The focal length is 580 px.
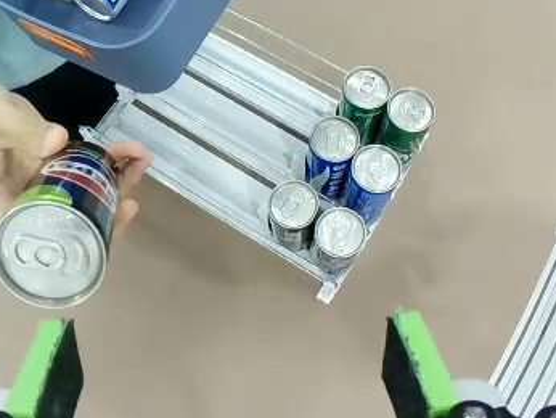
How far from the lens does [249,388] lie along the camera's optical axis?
25.80 inches

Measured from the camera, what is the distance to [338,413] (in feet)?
2.121

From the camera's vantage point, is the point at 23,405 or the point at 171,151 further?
the point at 171,151

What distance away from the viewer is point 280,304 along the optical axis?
68.2cm

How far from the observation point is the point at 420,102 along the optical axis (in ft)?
1.958

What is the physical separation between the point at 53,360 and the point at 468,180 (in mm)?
673

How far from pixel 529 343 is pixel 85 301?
62.4cm

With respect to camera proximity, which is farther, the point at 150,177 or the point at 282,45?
the point at 282,45

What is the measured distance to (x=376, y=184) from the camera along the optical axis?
573mm

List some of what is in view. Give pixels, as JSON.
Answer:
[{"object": "black can", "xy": [58, 229]}]

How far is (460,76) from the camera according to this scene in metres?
0.763

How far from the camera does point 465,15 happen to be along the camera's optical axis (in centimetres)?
79.1

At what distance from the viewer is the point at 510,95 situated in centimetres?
75.5

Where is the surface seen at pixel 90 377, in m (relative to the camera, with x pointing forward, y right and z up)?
(0.657, -0.222, -0.208)

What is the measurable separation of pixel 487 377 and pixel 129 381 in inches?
16.85

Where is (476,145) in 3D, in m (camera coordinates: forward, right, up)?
(0.735, 0.264, 0.080)

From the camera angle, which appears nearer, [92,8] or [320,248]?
[92,8]

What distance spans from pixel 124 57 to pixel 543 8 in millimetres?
681
